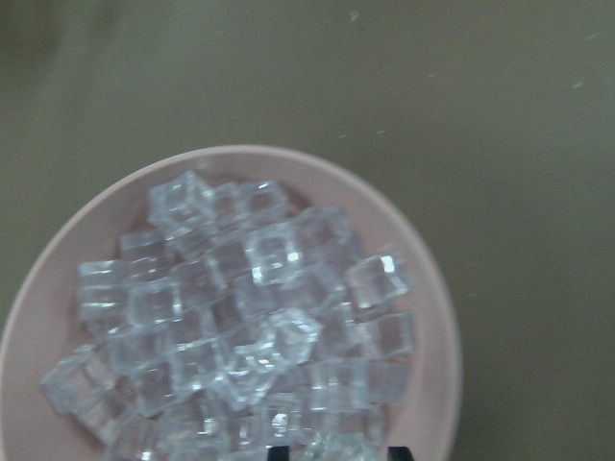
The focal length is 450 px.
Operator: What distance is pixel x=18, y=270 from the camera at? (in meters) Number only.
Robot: 0.305
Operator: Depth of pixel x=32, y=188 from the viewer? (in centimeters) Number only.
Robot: 31.2
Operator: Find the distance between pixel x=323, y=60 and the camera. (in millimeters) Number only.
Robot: 305
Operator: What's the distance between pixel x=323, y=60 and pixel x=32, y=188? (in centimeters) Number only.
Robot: 22.1
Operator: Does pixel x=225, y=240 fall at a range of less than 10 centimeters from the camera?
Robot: nope
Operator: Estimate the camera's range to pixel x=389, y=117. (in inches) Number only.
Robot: 11.6
